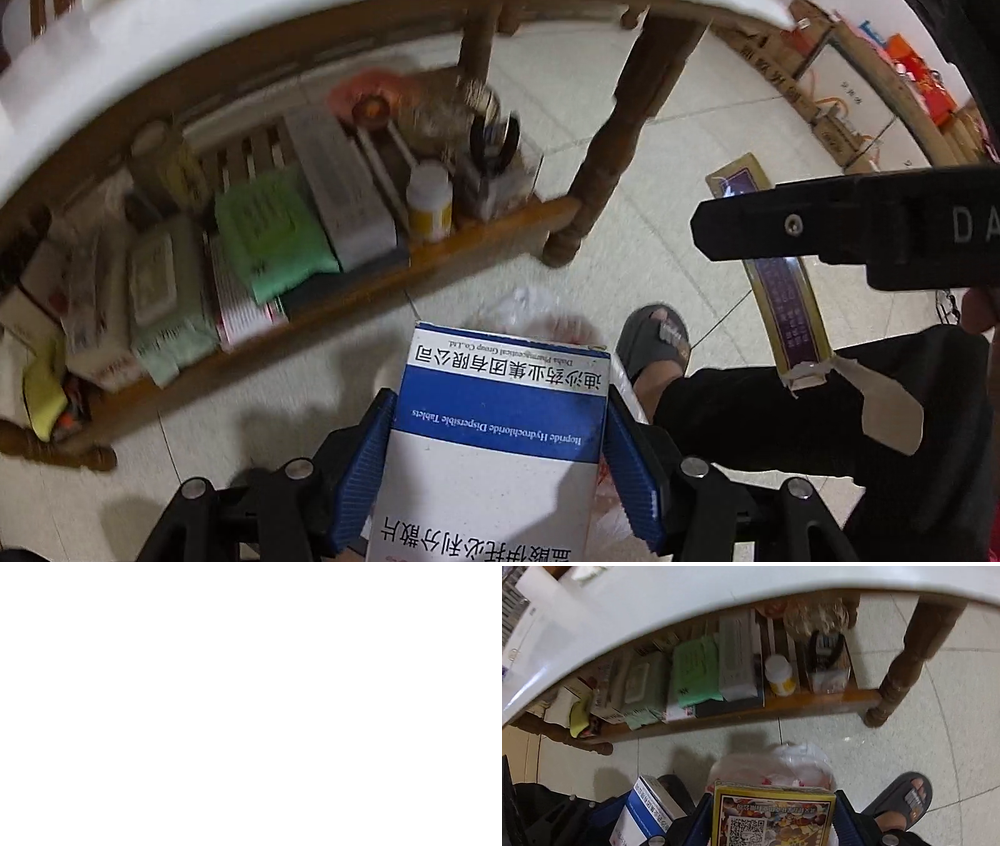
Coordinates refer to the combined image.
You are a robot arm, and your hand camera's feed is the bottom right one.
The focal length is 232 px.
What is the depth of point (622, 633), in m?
0.12
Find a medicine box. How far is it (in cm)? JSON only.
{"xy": [644, 817], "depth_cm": 15.3}
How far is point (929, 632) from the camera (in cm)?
21.5
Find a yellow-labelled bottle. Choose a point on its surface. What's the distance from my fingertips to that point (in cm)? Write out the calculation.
Where the fingertips would meet: at (777, 803), depth ≈ 12.9 cm
Yellow-labelled bottle: at (781, 675), depth ≈ 38.5 cm
Ahead = object depth − fingertip depth = 38.5 − 12.9 = 25.6 cm
Right of the fingertips ≈ 0.9 cm
Down from the fingertips ≈ -14.6 cm
Straight-line distance = √(ahead² + right² + down²) = √(25.6² + 0.9² + (-14.6)²) = 29.5 cm
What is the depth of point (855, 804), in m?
0.55
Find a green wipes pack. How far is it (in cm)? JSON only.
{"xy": [696, 667], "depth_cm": 43.1}
